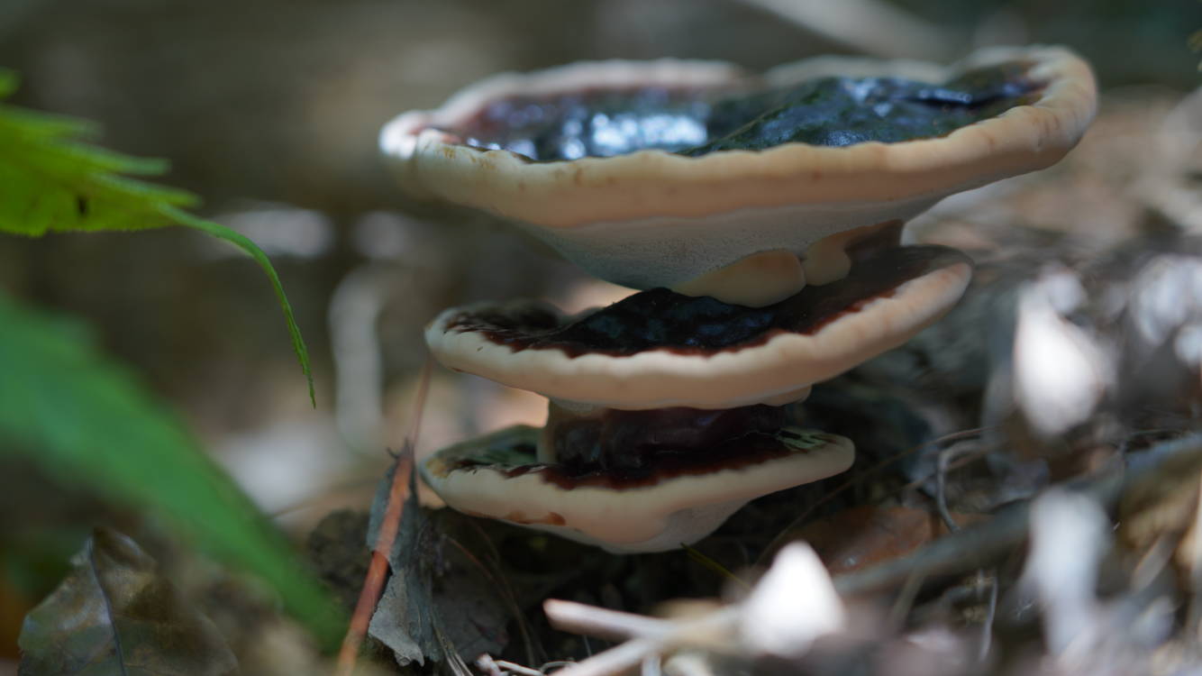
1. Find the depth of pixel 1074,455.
15.4 cm.
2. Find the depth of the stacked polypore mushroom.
15.2 cm.
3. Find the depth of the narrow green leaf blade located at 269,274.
14.4 cm.
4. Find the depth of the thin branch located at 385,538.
15.7 cm.
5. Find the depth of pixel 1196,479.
13.8 cm.
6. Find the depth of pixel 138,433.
10.5 cm.
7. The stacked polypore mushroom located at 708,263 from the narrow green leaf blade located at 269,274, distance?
6.3 cm.
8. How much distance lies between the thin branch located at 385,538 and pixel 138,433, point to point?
5.8 cm.
